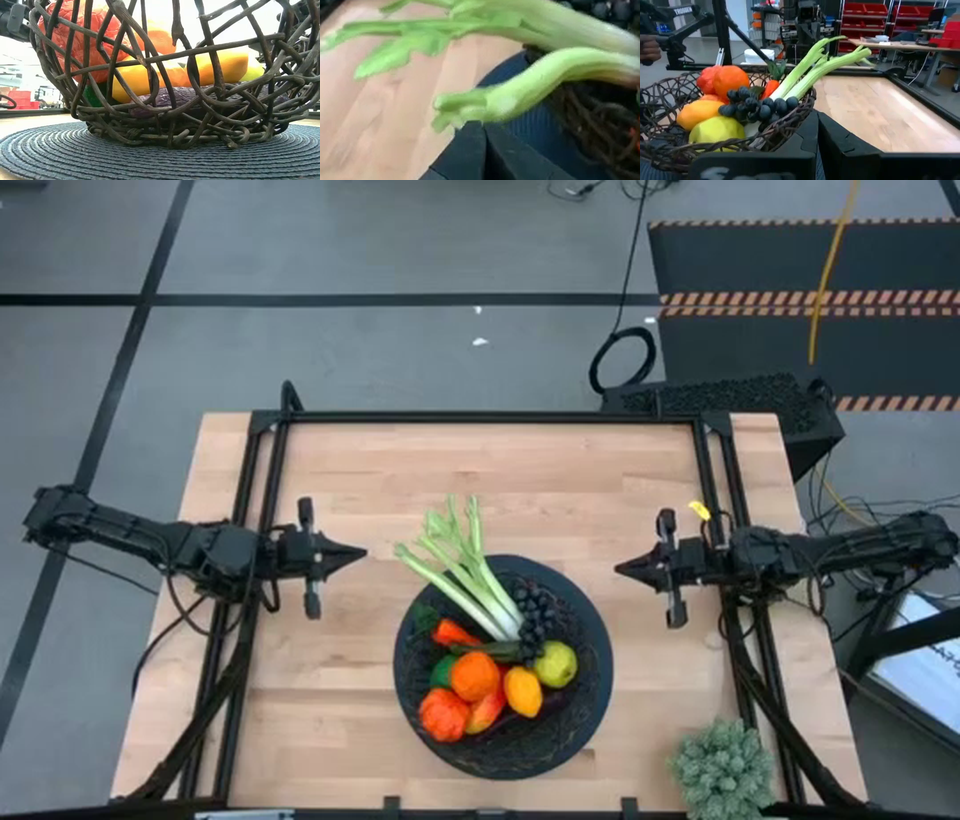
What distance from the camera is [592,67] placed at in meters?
0.24

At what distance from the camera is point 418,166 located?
34.6 cm

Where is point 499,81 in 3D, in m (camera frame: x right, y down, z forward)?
(0.022, -0.011, 0.449)

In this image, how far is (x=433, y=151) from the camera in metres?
0.36

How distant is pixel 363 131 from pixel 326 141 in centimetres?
4.0

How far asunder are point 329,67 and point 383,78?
9.7cm

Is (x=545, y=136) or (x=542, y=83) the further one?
(x=545, y=136)

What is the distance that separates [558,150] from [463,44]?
0.829 feet

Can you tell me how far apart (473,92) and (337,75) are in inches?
14.64

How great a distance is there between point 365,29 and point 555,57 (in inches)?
4.69

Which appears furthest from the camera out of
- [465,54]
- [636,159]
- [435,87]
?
[465,54]

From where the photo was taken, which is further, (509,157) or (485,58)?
(485,58)

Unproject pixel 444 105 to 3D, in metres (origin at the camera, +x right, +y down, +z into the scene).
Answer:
(-0.017, 0.007, 0.170)

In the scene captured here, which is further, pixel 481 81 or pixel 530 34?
pixel 481 81

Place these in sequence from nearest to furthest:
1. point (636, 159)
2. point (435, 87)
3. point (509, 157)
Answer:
point (509, 157)
point (636, 159)
point (435, 87)

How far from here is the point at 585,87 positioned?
0.24 metres

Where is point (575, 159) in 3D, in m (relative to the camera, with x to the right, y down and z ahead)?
(0.078, 0.058, 0.318)

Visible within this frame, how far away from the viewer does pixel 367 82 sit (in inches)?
18.74

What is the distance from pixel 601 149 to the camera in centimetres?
26.1

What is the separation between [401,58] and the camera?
0.21m

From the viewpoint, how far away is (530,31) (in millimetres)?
255

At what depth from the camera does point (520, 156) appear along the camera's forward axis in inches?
3.28

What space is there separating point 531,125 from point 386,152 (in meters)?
0.14
